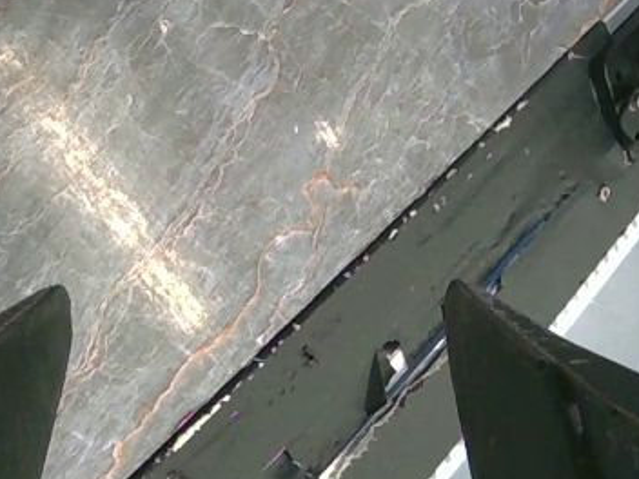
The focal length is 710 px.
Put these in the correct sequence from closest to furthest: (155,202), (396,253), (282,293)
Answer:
(155,202) → (282,293) → (396,253)

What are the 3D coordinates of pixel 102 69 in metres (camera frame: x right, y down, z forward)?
(-0.072, -0.056, 0.229)

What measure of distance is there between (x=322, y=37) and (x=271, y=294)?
0.105 metres

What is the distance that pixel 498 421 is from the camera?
0.117 metres

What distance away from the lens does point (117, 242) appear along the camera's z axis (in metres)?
0.241

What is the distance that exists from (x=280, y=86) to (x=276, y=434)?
0.140 m

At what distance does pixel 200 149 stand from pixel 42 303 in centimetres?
13.4

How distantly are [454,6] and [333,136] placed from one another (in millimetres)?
91

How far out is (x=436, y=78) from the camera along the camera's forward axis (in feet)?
1.060

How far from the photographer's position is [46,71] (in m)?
0.218

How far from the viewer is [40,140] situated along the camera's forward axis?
0.220 metres

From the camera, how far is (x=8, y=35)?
0.687 feet

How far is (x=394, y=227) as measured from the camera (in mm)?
319

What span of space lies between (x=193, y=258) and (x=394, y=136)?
108mm

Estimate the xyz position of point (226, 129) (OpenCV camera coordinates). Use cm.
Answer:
(-3.5, -4.1, 26.1)

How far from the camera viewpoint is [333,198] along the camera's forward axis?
296mm

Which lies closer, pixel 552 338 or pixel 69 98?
pixel 552 338

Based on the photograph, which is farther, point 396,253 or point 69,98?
point 396,253

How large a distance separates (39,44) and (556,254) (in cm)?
28.4

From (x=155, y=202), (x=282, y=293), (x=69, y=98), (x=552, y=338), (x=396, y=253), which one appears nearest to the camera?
(x=552, y=338)

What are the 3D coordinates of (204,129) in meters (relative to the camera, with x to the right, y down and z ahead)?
(-0.042, -0.040, 0.255)

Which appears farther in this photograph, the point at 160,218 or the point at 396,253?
the point at 396,253

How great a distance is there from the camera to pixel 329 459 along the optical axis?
1.016 ft
